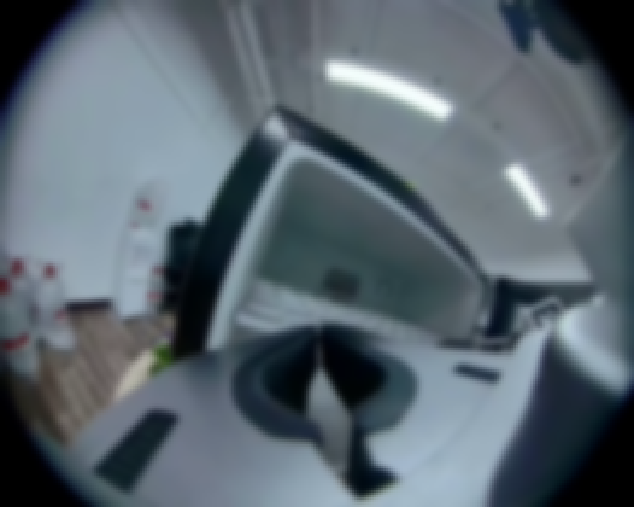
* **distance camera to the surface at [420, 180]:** 283 cm
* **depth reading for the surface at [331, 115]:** 213 cm
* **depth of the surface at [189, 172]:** 131 cm
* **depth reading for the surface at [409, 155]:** 236 cm
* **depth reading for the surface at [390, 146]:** 234 cm
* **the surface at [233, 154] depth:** 184 cm
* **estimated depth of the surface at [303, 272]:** 30 cm
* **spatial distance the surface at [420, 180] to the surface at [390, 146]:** 114 cm
